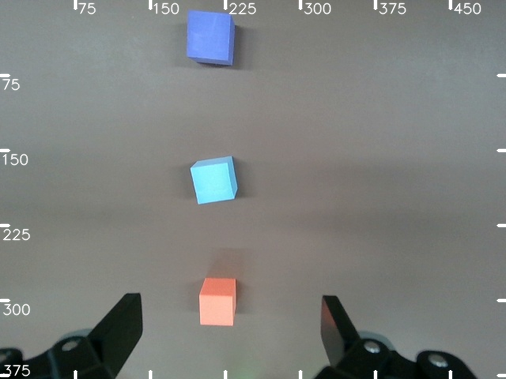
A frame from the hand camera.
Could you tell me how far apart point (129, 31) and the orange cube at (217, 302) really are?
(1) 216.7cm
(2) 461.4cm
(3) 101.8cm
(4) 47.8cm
(4)
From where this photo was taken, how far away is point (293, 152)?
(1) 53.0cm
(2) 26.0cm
(1)
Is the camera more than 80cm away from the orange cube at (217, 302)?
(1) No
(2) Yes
(1)
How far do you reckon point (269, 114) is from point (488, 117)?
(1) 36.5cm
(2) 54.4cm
(1)
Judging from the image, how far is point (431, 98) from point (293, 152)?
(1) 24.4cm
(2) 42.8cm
(1)
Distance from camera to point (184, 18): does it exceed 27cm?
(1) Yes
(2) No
(1)
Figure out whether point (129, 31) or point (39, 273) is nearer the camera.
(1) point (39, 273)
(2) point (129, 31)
(2)
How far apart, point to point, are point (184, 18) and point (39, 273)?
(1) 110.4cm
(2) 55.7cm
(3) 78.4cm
(2)
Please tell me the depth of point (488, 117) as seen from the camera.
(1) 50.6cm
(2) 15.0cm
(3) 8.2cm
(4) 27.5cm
(1)
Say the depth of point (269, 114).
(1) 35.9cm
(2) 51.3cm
(2)
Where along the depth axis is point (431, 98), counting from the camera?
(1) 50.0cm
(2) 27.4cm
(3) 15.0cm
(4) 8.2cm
(1)
